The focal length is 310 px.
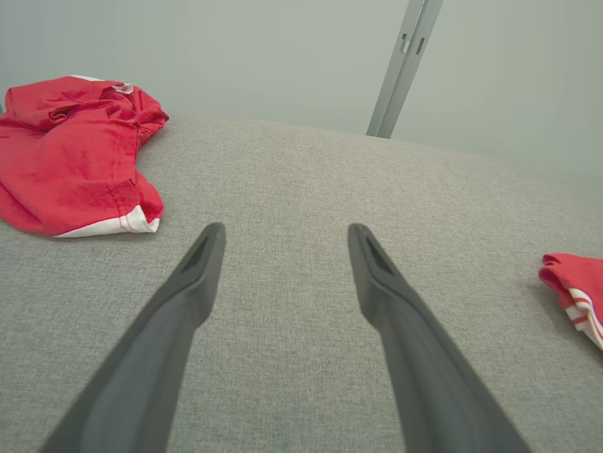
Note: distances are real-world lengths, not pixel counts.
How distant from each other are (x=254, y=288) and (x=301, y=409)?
7.6 cm

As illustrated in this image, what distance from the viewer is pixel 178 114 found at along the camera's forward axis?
375 millimetres

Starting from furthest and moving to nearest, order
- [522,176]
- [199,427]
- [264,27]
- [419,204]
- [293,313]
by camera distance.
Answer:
1. [264,27]
2. [522,176]
3. [419,204]
4. [293,313]
5. [199,427]

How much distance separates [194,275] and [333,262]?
16.4cm

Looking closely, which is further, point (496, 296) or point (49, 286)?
point (496, 296)

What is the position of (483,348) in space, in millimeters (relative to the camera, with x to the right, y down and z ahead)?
(120, 80, 212)

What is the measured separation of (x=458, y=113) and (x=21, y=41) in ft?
3.03

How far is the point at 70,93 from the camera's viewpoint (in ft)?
0.98

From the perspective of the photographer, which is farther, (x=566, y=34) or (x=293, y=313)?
(x=566, y=34)

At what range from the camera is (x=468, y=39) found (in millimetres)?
580

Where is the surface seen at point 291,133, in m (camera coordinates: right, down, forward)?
(-0.013, -0.119, 0.391)

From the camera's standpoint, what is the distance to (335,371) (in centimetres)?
18.1

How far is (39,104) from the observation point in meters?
0.28

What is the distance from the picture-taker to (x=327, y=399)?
170 mm

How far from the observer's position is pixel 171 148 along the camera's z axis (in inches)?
12.19

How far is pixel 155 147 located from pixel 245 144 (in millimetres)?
98

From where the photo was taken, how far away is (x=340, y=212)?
0.927ft

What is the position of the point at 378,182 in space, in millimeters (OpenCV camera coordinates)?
(82, -47, 335)

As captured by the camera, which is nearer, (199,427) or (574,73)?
(199,427)

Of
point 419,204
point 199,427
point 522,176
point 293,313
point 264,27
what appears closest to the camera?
point 199,427

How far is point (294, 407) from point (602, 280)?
0.25 m

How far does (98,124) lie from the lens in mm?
259

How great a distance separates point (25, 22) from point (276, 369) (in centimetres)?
80.5
